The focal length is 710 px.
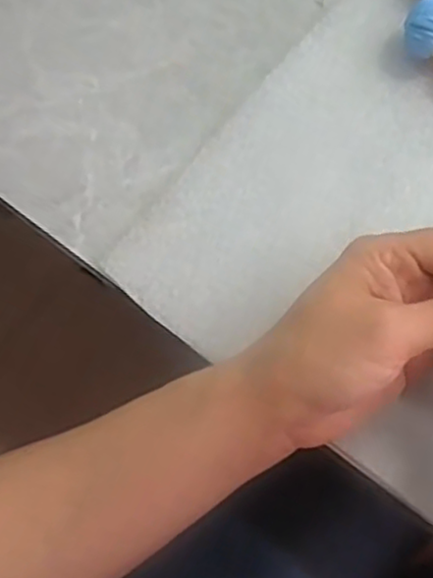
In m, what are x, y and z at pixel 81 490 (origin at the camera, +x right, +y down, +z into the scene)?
(-0.051, 0.078, 0.280)

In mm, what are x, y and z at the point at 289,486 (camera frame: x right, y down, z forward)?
(48, 127, 452)

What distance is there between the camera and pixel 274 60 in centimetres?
35.3

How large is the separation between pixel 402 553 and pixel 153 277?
1.010 ft

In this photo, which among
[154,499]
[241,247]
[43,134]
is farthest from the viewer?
[43,134]

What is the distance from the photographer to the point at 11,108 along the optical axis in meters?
0.362

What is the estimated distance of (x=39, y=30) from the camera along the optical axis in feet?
1.228

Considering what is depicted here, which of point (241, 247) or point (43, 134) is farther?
point (43, 134)

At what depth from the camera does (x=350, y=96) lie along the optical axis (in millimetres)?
344

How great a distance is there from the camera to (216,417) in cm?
26.7

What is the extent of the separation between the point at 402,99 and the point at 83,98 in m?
0.155

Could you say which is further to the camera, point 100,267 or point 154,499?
point 100,267

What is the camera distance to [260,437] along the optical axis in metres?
0.268

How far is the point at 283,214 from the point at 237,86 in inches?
2.80

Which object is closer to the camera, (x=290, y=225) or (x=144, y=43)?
(x=290, y=225)

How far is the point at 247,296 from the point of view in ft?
1.030

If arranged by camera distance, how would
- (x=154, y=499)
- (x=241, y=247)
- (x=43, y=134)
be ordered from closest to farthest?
1. (x=154, y=499)
2. (x=241, y=247)
3. (x=43, y=134)

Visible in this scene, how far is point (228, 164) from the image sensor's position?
0.337m

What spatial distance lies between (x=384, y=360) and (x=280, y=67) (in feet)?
0.559

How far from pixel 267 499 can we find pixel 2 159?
0.840 ft

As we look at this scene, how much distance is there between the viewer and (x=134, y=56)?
14.39 inches

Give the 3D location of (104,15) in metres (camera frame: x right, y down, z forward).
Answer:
(-0.055, -0.138, 0.374)

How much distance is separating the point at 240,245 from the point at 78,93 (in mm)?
115
